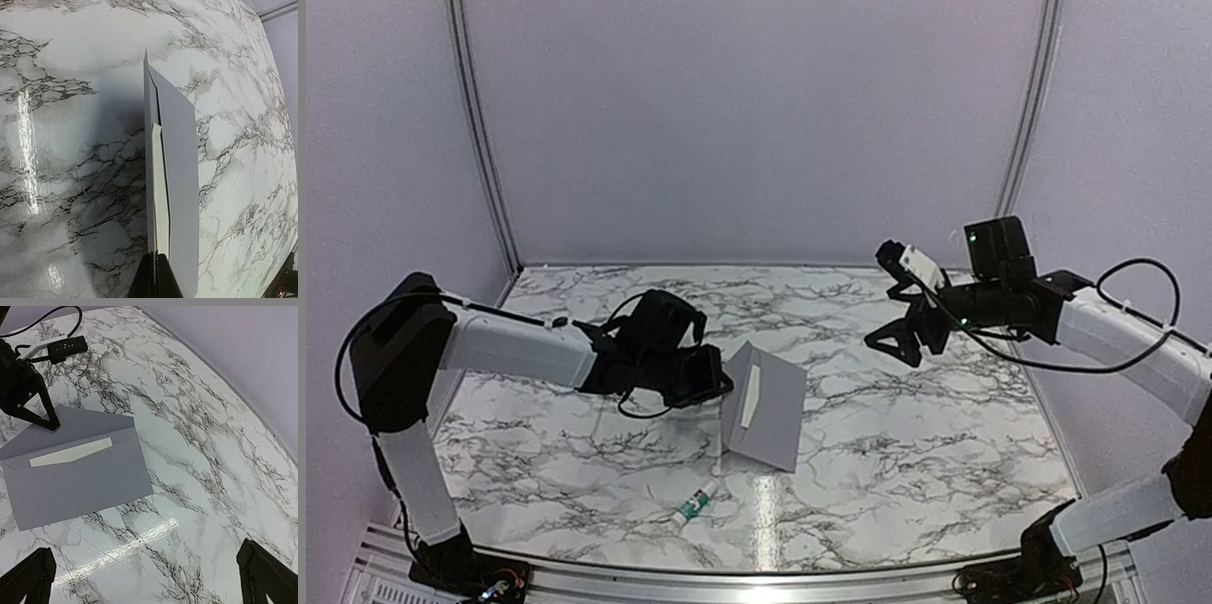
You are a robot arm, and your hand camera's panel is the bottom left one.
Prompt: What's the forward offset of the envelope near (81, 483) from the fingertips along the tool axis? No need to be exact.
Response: 199 millimetres

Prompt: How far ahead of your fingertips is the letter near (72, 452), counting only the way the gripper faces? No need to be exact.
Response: 220 millimetres

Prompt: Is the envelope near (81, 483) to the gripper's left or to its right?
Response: left

